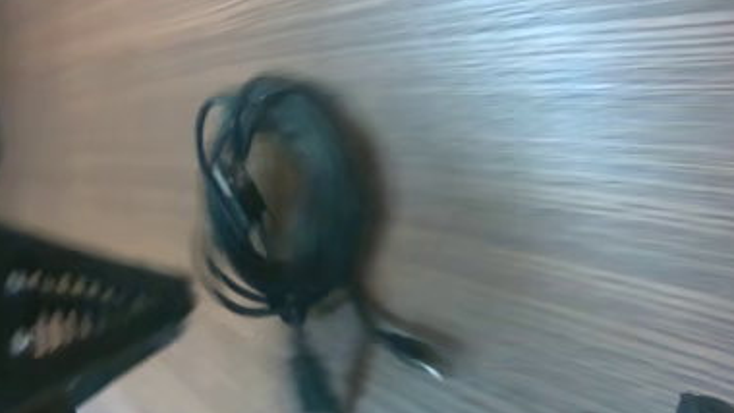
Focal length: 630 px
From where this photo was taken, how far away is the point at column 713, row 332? 5.6 inches
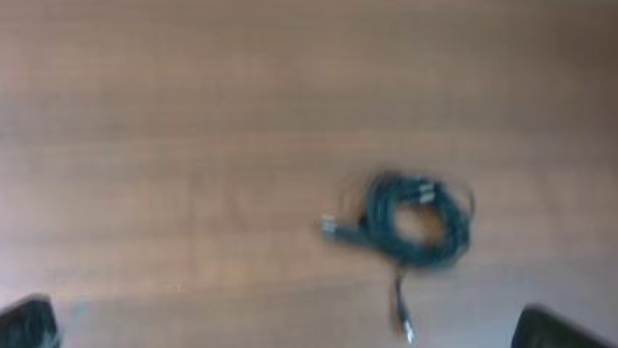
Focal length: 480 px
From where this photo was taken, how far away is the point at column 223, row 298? 14.4 inches
